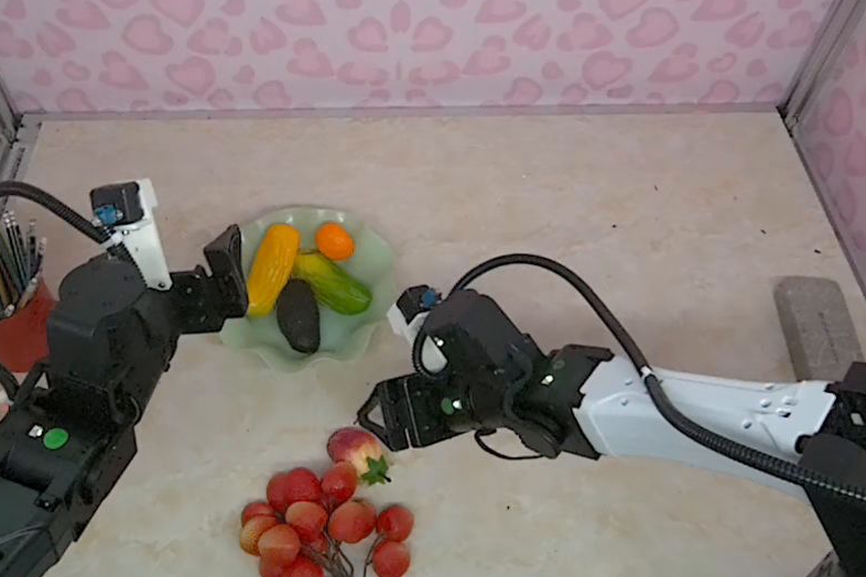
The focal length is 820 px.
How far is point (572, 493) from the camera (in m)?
0.873
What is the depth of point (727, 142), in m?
1.209
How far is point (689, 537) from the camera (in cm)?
84.9
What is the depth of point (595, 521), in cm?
85.9
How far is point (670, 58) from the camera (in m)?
1.206
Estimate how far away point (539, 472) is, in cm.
89.1
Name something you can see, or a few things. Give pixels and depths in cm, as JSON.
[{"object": "small orange fake tangerine", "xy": [335, 241], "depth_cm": 100.9}, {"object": "red fake cherry bunch", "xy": [311, 531], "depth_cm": 78.7}]
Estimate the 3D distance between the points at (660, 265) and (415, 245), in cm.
31.7
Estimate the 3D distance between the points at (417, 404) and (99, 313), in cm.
34.2
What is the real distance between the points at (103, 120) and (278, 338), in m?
0.483
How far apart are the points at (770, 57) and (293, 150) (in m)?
0.710
